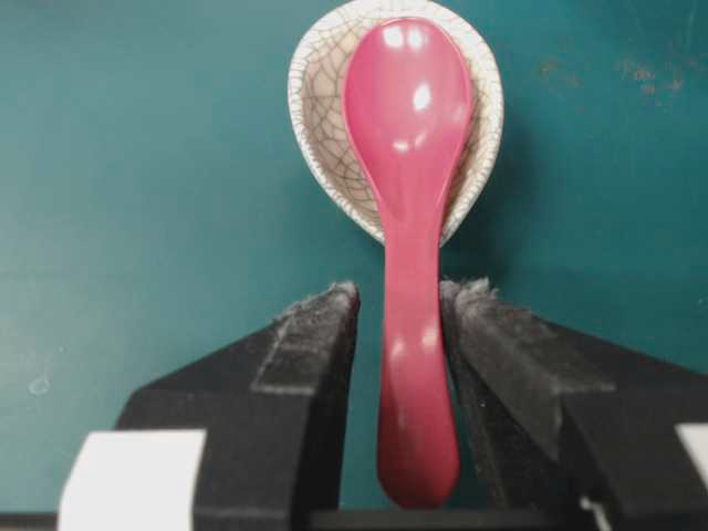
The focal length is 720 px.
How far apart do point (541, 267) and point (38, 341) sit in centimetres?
14.6

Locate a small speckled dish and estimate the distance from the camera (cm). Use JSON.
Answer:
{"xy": [315, 123], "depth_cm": 21.2}

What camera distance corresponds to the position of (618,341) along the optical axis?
0.203 metres

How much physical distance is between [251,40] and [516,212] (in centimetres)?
11.2

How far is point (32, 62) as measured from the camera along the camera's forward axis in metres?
0.249

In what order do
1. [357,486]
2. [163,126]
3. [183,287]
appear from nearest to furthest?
[357,486], [183,287], [163,126]

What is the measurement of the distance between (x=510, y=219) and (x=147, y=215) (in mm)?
111

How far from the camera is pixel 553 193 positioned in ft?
0.742

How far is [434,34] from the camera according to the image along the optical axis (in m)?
0.201

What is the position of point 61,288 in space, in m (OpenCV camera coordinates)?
(-0.084, 0.004, 0.209)

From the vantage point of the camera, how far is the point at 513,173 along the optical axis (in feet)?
0.753

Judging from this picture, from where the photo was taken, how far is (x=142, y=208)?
8.73 inches

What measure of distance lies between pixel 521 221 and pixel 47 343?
0.470ft

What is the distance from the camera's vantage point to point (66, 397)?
0.633 feet

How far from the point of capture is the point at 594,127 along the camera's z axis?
9.38 inches

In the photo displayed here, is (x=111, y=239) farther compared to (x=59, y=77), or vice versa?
(x=59, y=77)

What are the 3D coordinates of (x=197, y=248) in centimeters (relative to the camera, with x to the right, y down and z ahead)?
(-4.6, -0.8, 21.5)

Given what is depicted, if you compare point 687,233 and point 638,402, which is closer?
point 638,402
